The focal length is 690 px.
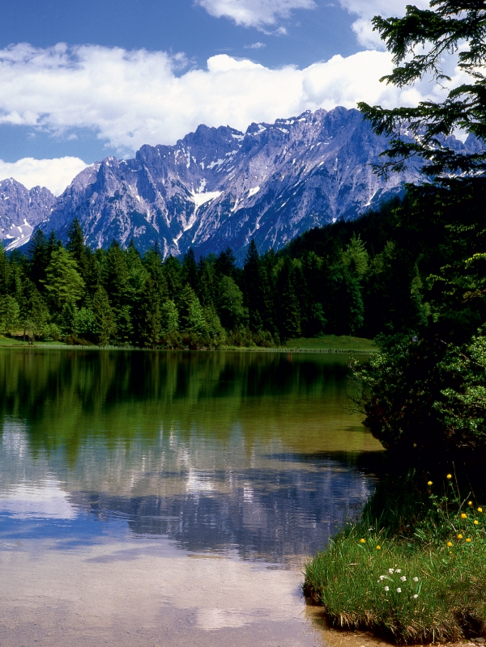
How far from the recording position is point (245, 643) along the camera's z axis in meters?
8.41

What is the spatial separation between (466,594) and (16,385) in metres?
40.8

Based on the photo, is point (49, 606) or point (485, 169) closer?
point (49, 606)

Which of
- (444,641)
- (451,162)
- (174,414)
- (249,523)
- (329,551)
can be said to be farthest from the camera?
(174,414)

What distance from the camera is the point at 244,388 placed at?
47.9 meters

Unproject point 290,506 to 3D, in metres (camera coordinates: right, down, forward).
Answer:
(1.07, 4.16, 15.75)

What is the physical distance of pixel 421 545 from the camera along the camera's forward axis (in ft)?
35.3

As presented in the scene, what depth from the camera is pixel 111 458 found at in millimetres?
20906

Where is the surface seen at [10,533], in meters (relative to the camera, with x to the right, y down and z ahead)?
(-4.37, 3.96, 13.09)

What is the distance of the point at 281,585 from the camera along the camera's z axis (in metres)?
10.6

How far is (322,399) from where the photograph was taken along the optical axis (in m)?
41.5

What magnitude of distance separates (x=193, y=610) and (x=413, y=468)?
11.2 metres

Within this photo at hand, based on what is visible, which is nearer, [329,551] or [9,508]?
[329,551]

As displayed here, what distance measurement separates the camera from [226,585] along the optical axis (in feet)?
34.4

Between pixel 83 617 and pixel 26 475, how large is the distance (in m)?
9.88

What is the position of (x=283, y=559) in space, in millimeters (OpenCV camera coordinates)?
(705, 4067, 11961)

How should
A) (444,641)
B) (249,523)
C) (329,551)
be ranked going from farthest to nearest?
(249,523), (329,551), (444,641)

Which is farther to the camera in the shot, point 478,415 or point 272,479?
point 272,479

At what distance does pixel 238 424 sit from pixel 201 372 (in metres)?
35.1

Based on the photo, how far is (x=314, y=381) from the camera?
56969 mm

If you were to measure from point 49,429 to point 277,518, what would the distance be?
14.4 metres

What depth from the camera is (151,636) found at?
8547 mm

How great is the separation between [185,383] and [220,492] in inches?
1308
